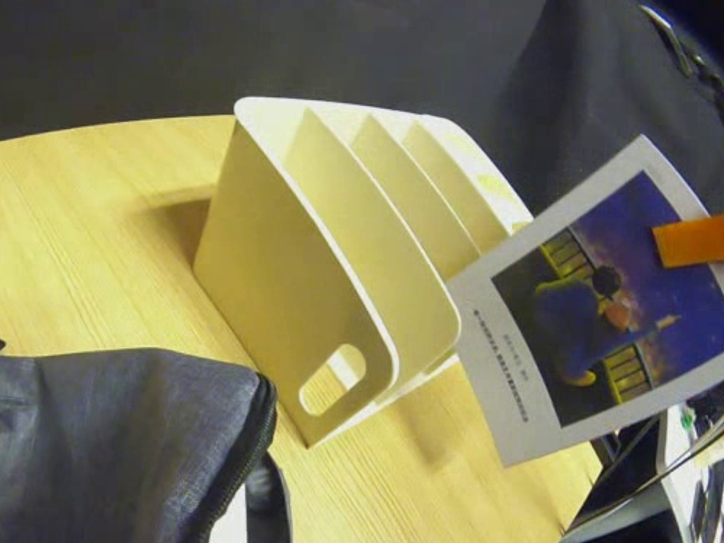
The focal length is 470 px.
Please compare the point at (295,71) and the point at (433,521) and say which is nearer to the camera.
Answer: point at (433,521)
closer one? the point at (131,156) / the point at (10,443)
Answer: point at (10,443)
Depth of the point at (16,39) from the viewer? Give it in cm. Digits only.
Answer: 34.9
If I'm looking through this camera, how far away is the point at (409,84)? Give it in cm. Digits only.
Answer: 87.1
What depth does the camera see the point at (422,450) at? Give it in cm. Digits only.
Answer: 40.6
